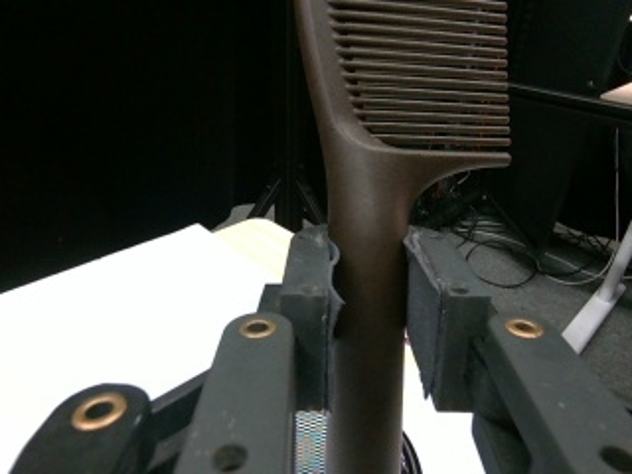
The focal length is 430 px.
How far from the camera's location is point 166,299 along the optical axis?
0.42m

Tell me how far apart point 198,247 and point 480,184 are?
5.470 feet

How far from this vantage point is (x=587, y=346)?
1.25 meters

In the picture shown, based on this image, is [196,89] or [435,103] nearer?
[435,103]

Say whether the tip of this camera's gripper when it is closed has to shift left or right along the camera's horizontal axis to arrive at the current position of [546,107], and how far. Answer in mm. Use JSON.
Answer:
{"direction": "right", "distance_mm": 455}

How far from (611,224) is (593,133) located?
34.2cm

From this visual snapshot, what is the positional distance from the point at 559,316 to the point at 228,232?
126.5cm

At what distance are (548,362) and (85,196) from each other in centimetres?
88.2

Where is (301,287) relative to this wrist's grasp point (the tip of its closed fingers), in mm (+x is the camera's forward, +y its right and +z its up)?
(-36, -15, -1)

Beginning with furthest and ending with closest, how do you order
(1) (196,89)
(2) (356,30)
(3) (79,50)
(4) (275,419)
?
(1) (196,89)
(3) (79,50)
(2) (356,30)
(4) (275,419)

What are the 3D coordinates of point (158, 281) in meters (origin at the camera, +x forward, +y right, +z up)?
(0.438, -0.158, -0.045)

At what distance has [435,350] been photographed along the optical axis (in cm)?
7.6

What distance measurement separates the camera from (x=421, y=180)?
9.4cm

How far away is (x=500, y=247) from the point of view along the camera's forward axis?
68.81 inches

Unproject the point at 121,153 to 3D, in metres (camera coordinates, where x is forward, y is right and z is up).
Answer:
(0.831, -0.372, 0.161)

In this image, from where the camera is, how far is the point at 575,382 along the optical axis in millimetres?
57

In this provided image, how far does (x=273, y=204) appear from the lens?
1.39m

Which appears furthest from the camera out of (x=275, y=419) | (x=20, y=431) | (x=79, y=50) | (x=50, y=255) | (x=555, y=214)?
(x=555, y=214)

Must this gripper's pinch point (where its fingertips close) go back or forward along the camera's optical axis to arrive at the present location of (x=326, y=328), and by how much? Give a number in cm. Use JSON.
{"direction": "back", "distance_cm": 3.7}

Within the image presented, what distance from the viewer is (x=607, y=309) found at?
1347 millimetres

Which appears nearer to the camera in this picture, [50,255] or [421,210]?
[50,255]

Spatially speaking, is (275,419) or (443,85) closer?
(275,419)

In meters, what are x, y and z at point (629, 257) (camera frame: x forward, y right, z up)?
(1.282, 0.967, -0.064)

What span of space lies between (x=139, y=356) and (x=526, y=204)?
4.989ft

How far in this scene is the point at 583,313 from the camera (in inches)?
52.36

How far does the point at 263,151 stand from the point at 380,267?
4.044ft

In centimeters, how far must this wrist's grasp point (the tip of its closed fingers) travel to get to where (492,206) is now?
183.7
